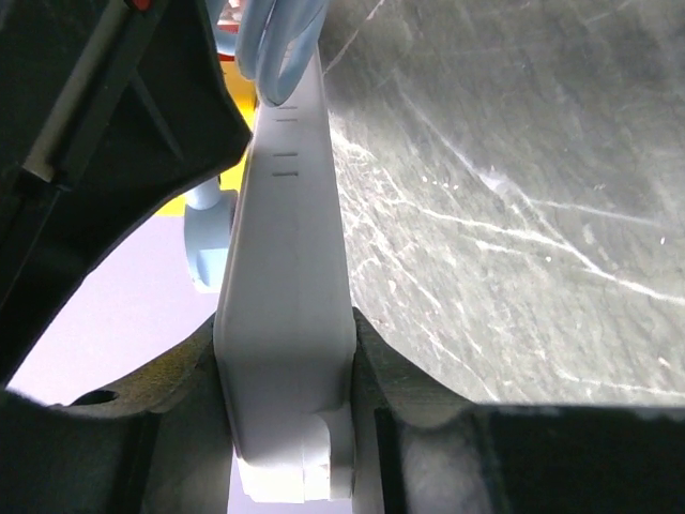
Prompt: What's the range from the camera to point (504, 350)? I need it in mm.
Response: It's roughly 297 mm from the lens.

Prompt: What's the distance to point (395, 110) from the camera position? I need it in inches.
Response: 11.4 in.

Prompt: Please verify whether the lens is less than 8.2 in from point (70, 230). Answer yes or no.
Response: yes

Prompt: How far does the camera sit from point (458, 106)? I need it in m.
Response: Looks like 0.239 m.

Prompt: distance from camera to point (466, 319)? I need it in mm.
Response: Its depth is about 322 mm.

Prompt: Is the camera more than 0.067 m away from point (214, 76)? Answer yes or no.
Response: yes

